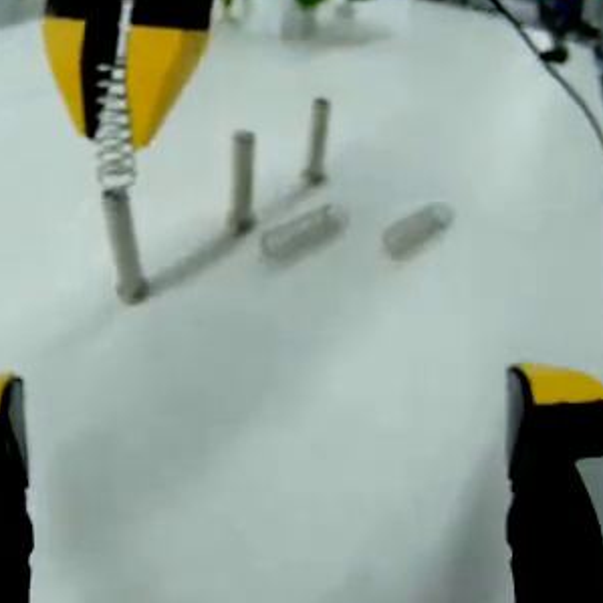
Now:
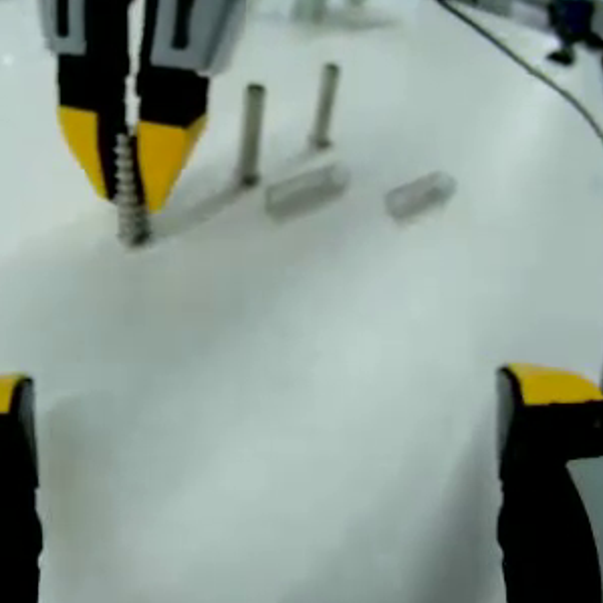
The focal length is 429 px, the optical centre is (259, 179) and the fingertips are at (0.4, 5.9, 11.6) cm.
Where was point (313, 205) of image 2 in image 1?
[310, 248]
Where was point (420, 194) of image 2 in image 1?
[418, 228]
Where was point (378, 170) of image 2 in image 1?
[374, 206]
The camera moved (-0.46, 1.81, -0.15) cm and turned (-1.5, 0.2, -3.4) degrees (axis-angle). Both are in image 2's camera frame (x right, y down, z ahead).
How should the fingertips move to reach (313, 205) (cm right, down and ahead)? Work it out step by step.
Same point in image 1: (310, 248)
Lens distortion: small
With the camera's turn undone = (310, 248) rotated by (1.5, -0.2, 3.4) degrees = (304, 239)
Parallax in y = 239 - 205 = 34 px
Pixels from centre = 239 - 179 = 60 px
Depth = (focal length × move down - pixels from centre × move ahead) / parallax = (429 × 1.81 - 60 × (-0.15)) / 34 = (776.49 - (-9)) / 34 = 785.49 / 34 = 23.1 cm
Right of the camera = (x - centre x) × depth / focal length = (313 - 259) × 23.1 / 429 = 2.9 cm
Down from the camera = (y - centre y) × depth / focal length = (205 - 179) × 23.1 / 429 = 1.4 cm
From the fingertips = (right, down, depth) - fingertips = (2.9, 1.4, 23.1) - (0.4, 5.9, 11.6) = (2.5, -4.5, 11.5) cm
Between the fingers? no
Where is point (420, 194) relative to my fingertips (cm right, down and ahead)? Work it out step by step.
Same point in image 1: (418, 228)
Lens distortion: too large to triangulate
Depth ≈ 24.0 cm
Right of the camera ≈ 9.5 cm
Down from the camera ≈ 0.9 cm
From the fingertips = (right, down, depth) - fingertips = (9.5, 0.9, 24.0) - (0.4, 5.9, 11.6) = (9.1, -5.0, 12.4) cm
Between the fingers? no
